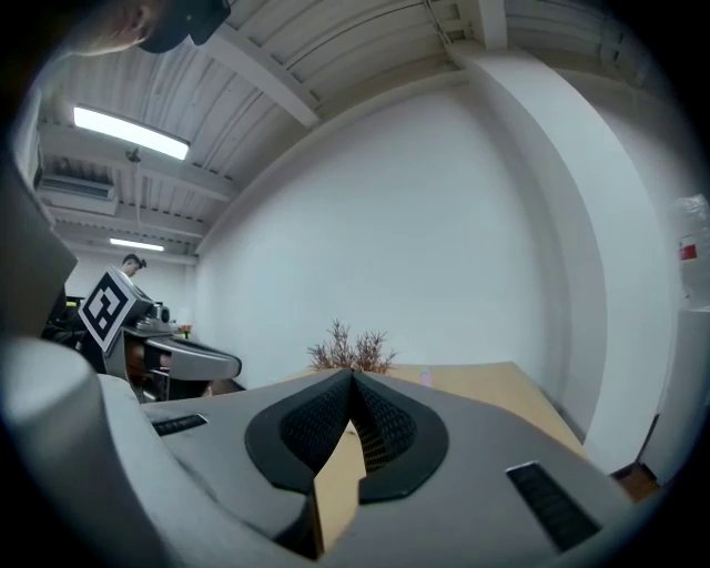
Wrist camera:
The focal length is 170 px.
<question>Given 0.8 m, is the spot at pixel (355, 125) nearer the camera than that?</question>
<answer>no</answer>
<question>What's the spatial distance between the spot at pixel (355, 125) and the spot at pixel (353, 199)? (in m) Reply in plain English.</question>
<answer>I get 0.83 m.</answer>
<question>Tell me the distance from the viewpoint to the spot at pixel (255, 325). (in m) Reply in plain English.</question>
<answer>It's 1.70 m away.</answer>
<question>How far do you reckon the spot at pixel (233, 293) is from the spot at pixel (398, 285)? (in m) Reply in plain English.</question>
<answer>Roughly 2.30 m.</answer>
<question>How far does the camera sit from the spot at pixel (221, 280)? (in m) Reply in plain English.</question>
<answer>It's roughly 2.40 m from the lens.</answer>
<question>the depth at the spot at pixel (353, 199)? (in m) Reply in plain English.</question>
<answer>Estimated at 1.13 m.</answer>
